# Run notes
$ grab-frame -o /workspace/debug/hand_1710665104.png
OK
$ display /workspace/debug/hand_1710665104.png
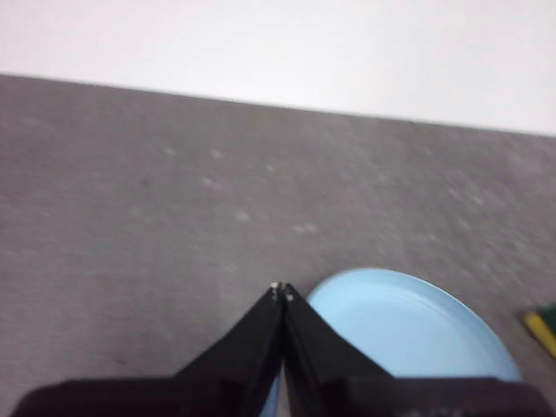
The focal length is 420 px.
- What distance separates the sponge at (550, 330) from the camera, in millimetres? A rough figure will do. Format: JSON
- {"answer_mm": 441}
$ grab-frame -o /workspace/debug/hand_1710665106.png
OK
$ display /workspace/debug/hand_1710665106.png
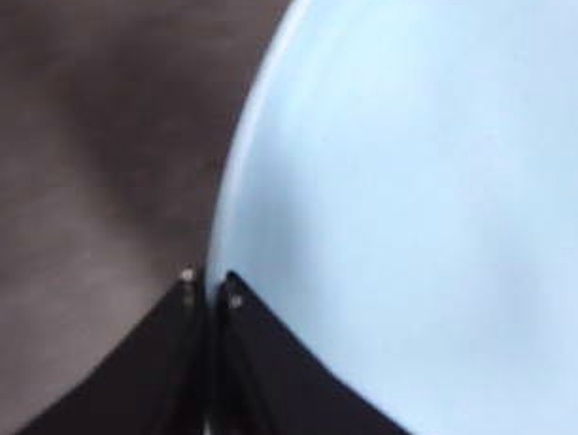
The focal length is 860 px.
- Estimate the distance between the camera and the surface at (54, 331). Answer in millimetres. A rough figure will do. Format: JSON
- {"answer_mm": 278}
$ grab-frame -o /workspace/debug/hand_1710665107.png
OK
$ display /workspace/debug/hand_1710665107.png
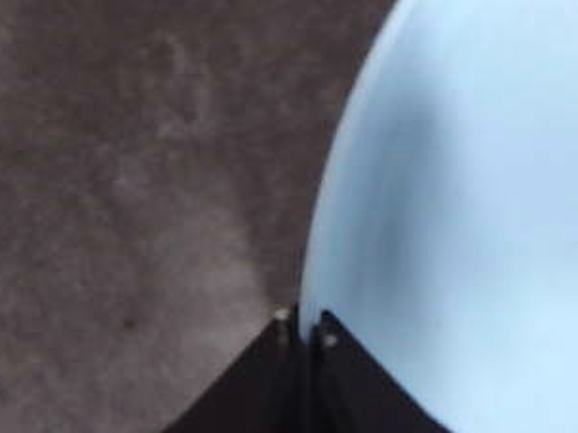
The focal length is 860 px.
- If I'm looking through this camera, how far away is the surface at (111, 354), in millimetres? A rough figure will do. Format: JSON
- {"answer_mm": 185}
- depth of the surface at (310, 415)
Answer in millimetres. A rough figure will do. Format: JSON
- {"answer_mm": 119}
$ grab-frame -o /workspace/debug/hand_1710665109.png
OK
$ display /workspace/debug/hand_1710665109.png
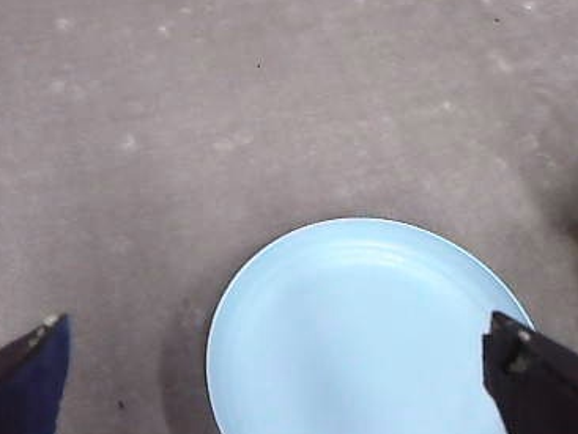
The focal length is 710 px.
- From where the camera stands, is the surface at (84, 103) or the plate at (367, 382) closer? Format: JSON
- {"answer": "plate at (367, 382)"}
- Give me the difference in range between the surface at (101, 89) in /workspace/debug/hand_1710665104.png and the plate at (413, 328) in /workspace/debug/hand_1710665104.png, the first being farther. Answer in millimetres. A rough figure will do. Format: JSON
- {"answer_mm": 287}
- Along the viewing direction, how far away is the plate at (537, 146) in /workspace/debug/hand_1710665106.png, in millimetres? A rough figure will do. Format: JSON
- {"answer_mm": 178}
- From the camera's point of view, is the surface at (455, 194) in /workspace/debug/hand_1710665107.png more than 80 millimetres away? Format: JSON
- {"answer": true}
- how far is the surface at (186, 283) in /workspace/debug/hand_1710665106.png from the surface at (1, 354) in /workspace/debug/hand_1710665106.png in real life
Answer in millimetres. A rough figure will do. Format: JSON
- {"answer_mm": 170}
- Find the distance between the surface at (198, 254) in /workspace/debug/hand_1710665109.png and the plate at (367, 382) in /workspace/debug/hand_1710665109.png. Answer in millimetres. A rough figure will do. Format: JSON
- {"answer_mm": 140}
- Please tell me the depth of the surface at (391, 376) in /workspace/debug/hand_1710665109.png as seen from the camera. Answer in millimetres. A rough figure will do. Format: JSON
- {"answer_mm": 442}
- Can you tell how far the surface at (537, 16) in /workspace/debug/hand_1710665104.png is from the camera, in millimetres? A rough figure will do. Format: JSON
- {"answer_mm": 791}
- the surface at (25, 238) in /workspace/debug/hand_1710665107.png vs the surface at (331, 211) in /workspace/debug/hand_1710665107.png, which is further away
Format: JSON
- {"answer": "surface at (25, 238) in /workspace/debug/hand_1710665107.png"}
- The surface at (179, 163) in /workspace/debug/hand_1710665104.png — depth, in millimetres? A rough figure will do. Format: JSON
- {"answer_mm": 577}
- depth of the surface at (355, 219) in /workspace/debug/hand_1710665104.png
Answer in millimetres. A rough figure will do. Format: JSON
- {"answer_mm": 560}
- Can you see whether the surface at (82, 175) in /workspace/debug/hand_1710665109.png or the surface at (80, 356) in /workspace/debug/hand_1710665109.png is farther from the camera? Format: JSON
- {"answer": "surface at (82, 175) in /workspace/debug/hand_1710665109.png"}
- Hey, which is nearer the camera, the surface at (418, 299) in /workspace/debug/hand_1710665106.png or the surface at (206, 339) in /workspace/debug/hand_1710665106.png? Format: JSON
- {"answer": "surface at (206, 339) in /workspace/debug/hand_1710665106.png"}
